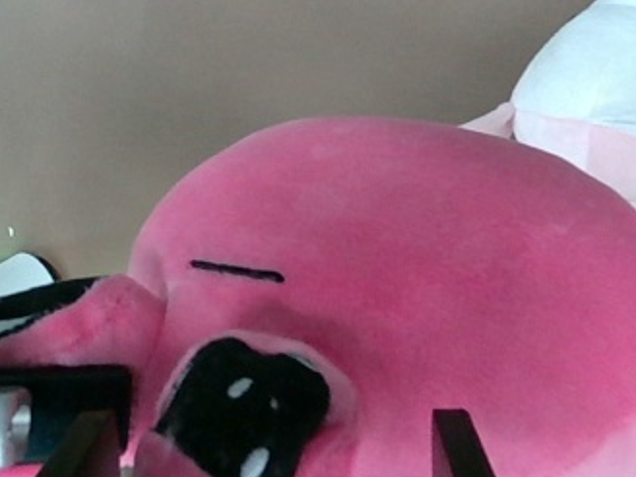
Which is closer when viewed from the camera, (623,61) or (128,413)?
(128,413)

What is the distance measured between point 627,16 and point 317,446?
0.933 ft

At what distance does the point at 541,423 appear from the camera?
192 mm

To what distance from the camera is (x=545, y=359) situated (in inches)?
7.69

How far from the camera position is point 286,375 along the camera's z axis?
173 millimetres

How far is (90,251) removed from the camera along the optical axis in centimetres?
93.0

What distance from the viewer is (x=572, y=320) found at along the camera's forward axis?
0.652 feet

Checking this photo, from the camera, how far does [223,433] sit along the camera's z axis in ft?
0.537

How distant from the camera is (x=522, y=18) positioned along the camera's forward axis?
0.534 metres

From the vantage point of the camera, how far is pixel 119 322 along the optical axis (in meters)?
0.204

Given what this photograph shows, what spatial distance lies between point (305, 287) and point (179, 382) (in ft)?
0.141

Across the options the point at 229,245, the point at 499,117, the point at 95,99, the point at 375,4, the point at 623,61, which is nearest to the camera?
the point at 229,245

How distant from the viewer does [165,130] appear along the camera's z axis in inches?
31.44

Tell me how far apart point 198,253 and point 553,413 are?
104mm

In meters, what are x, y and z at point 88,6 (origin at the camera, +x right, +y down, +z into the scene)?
(-0.264, -0.266, 0.840)

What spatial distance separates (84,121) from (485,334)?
2.549ft

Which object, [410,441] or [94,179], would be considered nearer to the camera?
[410,441]

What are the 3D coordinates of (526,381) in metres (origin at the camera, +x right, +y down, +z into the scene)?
(0.053, 0.036, 0.194)

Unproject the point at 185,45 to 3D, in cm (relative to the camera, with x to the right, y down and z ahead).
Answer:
(-13.6, -19.8, 75.3)

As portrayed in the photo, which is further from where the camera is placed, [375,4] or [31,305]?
[375,4]

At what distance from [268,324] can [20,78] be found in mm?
871

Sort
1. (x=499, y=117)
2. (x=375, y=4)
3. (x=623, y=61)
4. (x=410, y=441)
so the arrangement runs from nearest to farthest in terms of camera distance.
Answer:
(x=410, y=441)
(x=623, y=61)
(x=499, y=117)
(x=375, y=4)

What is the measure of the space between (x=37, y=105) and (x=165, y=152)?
0.246 metres
